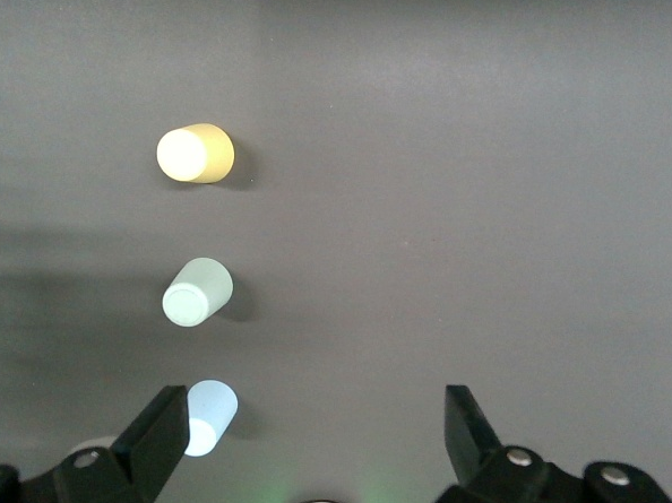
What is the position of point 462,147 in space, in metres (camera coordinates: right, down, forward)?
(0.161, -0.133, 0.556)

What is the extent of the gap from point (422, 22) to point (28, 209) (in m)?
0.562

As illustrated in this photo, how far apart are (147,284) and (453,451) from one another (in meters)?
0.553

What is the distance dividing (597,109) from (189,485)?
79.2 centimetres

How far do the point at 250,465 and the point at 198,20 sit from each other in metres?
0.626

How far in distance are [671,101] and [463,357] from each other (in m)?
0.425

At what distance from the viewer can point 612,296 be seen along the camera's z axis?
605 mm

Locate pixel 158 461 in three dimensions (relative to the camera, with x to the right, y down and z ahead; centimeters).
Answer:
(-5.2, 6.2, 12.9)

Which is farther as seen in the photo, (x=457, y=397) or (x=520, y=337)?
(x=520, y=337)

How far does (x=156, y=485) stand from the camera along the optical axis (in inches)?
4.93

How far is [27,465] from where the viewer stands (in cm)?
67.1

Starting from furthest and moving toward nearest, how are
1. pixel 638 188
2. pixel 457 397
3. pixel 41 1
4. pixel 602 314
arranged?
pixel 602 314, pixel 638 188, pixel 41 1, pixel 457 397

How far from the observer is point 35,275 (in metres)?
0.600

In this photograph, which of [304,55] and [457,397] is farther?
[304,55]

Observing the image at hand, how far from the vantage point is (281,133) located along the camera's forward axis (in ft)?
1.814

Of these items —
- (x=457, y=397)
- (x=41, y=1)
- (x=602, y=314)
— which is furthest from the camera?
(x=602, y=314)

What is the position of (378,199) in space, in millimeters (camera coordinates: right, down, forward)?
(55, -68, 572)

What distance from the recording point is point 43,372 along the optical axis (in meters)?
0.635

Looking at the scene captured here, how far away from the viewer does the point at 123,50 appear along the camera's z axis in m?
0.529

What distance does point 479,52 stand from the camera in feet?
1.732

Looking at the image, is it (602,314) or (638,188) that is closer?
(638,188)

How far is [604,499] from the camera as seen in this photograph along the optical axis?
0.296 ft

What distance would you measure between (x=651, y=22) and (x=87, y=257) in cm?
77.6
